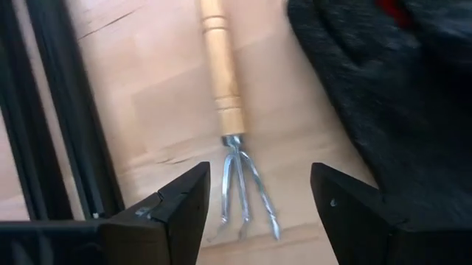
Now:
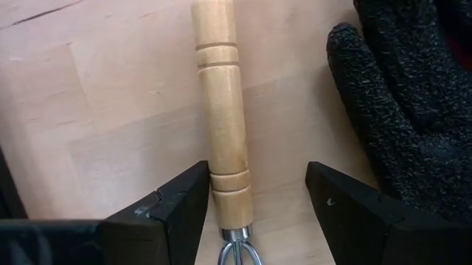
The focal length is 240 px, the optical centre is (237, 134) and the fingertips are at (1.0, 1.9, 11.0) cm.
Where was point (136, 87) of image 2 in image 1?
[171, 55]
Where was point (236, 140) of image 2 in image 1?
[227, 76]
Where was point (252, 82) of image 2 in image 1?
[242, 43]
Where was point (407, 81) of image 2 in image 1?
[341, 24]
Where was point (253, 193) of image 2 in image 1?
[247, 118]
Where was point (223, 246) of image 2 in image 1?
[225, 154]
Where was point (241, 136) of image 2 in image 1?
[231, 73]
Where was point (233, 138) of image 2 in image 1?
[225, 75]
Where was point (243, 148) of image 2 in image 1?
[232, 81]
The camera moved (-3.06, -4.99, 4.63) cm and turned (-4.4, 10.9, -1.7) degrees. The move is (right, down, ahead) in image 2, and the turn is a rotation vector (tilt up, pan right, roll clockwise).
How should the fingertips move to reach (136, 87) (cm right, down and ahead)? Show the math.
Match in image 1: (171, 55)
Lens distortion: small
Without the rotation = (171, 55) rotated by (4.4, -10.9, 1.7) degrees = (119, 24)
Disparity in y = 24 − 87 = -63 px
Pixels from centre = 24 − 134 = -110 px
Depth = (focal length × move down − pixels from centre × move ahead) ÷ disparity = (240 × (-4.99) − (-110) × 4.63) ÷ (-63) = (-1197.6 − (-509.3)) ÷ (-63) = -688.3 ÷ (-63) = 10.9 cm
Right of the camera = (x − centre x) × depth ÷ focal length = (136 − 237) × 10.9 ÷ 240 = -4.6 cm
Down from the camera = (y − centre y) × depth ÷ focal length = (87 − 134) × 10.9 ÷ 240 = -2.1 cm
From the fingertips = (right, down, depth) − fingertips = (-4.6, -2.1, 10.9) − (1.0, 1.9, 11.0) = (-5.6, -4.0, -0.1) cm
Between the fingers? no
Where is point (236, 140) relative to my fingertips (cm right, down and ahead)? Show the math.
Match in image 1: (227, 76)
Lens distortion: small
Without the rotation = (227, 76) rotated by (4.4, -10.9, 1.7) degrees = (182, 53)
Disparity in y = 53 − 140 = -87 px
Pixels from centre = 53 − 134 = -81 px
Depth = (focal length × move down − pixels from centre × move ahead) ÷ disparity = (240 × (-4.99) − (-81) × 4.63) ÷ (-87) = (-1197.6 − (-375.03)) ÷ (-87) = -822.57 ÷ (-87) = 9.5 cm
Right of the camera = (x − centre x) × depth ÷ focal length = (236 − 237) × 9.5 ÷ 240 = 0.0 cm
Down from the camera = (y − centre y) × depth ÷ focal length = (140 − 134) × 9.5 ÷ 240 = 0.2 cm
From the fingertips = (right, down, depth) − fingertips = (0.0, 0.2, 9.5) − (1.0, 1.9, 11.0) = (-1.0, -1.7, -1.5) cm
Between the fingers? no
